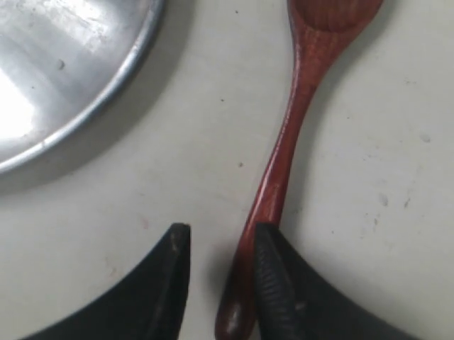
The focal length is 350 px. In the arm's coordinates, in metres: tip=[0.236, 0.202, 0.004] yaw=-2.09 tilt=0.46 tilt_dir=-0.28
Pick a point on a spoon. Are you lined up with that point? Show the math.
Spoon: at (290, 145)
Going straight down, the gripper lands at: (229, 240)
Error right in the picture ≈ 0.023 m
Error up in the picture ≈ 0.036 m
Picture right, in the arm's axes = (cos(yaw), sin(yaw)) = (cos(-2.09), sin(-2.09)) = (-0.496, -0.868)
Picture up, in the arm's axes = (-sin(yaw), cos(yaw)) = (0.868, -0.496)
Move = error right · picture right + error up · picture up = 0.023 · (-0.496, -0.868) + 0.036 · (0.868, -0.496) = (0.020, -0.038) m
New position = tip + move = (0.236, 0.202) + (0.020, -0.038) = (0.256, 0.164) m
Length of the move = √(0.020² + (-0.038)²) = 0.043 m
Lined up (within 0.02 m)? 0.043 ≥ 0.02, so no
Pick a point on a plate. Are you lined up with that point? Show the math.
Plate: at (72, 85)
Going straight down, the gripper lands at: (229, 240)
Error right in the picture ≈ -0.062 m
Error up in the picture ≈ 0.060 m
Picture right, in the arm's axes = (cos(yaw), sin(yaw)) = (cos(-2.09), sin(-2.09)) = (-0.496, -0.868)
Picture up, in the arm's axes = (-sin(yaw), cos(yaw)) = (0.868, -0.496)
Move = error right · picture right + error up · picture up = -0.062 · (-0.496, -0.868) + 0.060 · (0.868, -0.496) = (0.083, 0.024) m
New position = tip + move = (0.236, 0.202) + (0.083, 0.024) = (0.319, 0.226) m
Length of the move = √(0.083² + 0.024²) = 0.086 m
Lined up (within 0.02 m)? 0.086 ≥ 0.02, so no
